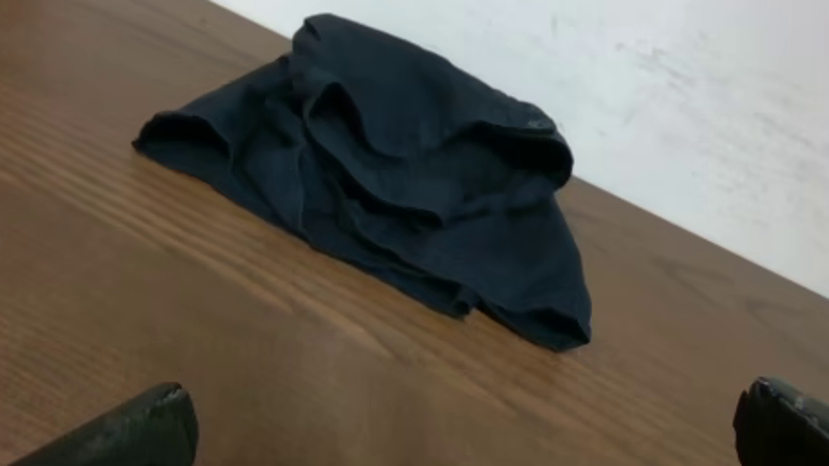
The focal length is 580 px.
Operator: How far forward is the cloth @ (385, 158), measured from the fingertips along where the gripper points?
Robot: The cloth @ (385, 158) is 0.306 meters ahead.
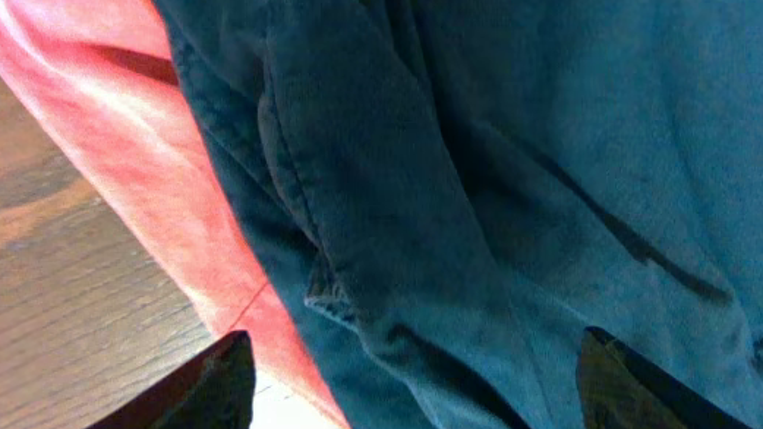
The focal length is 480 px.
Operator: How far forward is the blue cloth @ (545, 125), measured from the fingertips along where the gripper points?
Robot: The blue cloth @ (545, 125) is 0.064 meters ahead.
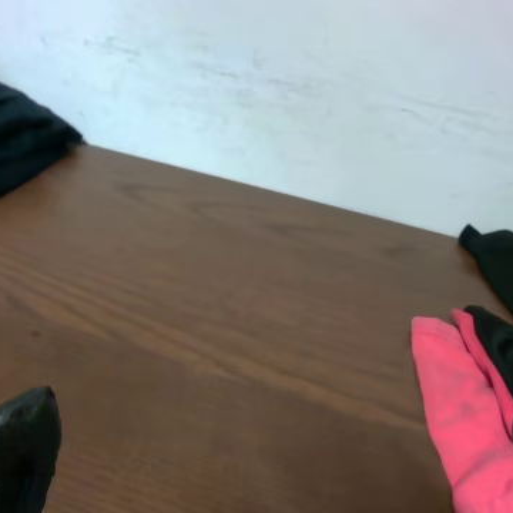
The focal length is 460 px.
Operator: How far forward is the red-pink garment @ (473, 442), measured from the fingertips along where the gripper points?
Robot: The red-pink garment @ (473, 442) is 0.155 meters ahead.
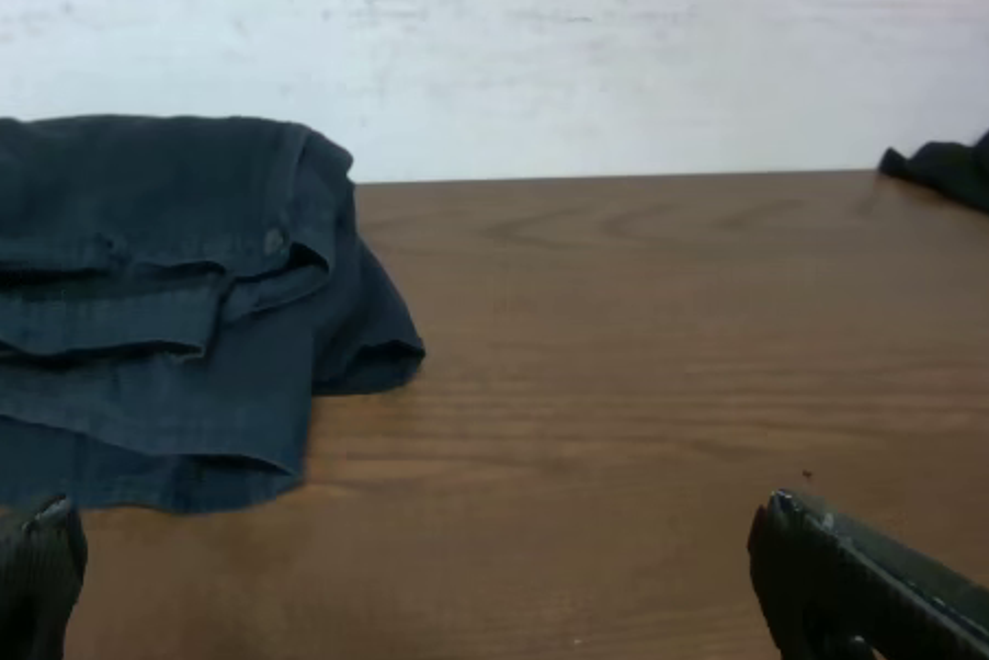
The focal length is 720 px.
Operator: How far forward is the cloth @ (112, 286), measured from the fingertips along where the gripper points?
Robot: The cloth @ (112, 286) is 0.254 meters ahead.
